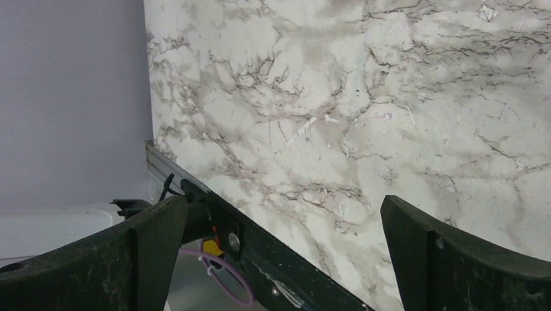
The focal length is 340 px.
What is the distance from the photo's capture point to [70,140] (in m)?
0.678

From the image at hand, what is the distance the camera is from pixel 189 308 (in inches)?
29.89

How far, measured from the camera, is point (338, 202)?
13.35 inches

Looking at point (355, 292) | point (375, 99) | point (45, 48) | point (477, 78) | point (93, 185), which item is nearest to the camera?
point (477, 78)

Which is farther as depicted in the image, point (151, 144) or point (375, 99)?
point (151, 144)

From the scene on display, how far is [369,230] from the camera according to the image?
31.5cm

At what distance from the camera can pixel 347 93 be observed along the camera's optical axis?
1.005 ft

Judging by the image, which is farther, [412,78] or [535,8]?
[412,78]

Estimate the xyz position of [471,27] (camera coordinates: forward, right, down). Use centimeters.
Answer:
(21.4, 13.1, -8.6)

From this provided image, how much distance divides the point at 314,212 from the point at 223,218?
0.209 meters

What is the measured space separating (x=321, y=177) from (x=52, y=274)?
299mm

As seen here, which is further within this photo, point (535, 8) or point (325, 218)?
point (325, 218)

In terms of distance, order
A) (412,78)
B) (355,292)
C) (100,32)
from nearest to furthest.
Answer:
(412,78)
(355,292)
(100,32)

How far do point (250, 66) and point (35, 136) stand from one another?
0.474m

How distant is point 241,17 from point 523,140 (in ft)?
1.083

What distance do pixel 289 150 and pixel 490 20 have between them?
23.3cm

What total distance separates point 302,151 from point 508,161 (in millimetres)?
202

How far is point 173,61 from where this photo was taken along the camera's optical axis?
1.917ft

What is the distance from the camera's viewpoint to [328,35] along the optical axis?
1.024 ft

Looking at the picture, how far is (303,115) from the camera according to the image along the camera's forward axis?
1.174ft

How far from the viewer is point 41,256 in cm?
8.3

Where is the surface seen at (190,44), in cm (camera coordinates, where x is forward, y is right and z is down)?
(52.7, -13.0, -17.1)

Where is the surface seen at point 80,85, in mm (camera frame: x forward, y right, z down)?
(657, -368, -133)
